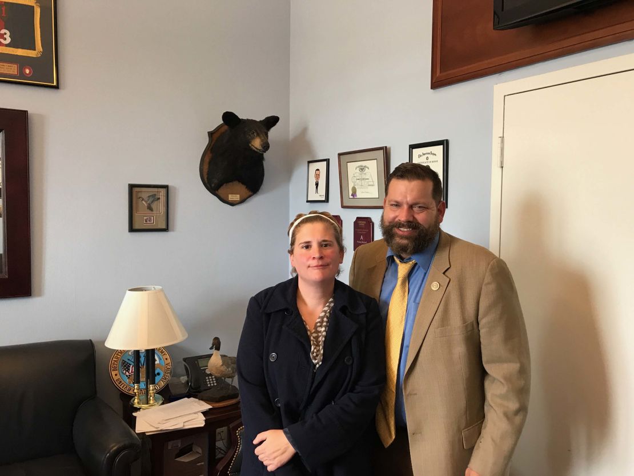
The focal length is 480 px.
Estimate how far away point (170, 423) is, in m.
2.133
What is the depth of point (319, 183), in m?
2.729
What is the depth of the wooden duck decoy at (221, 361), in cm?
248.8
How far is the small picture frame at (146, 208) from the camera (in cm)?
260.4
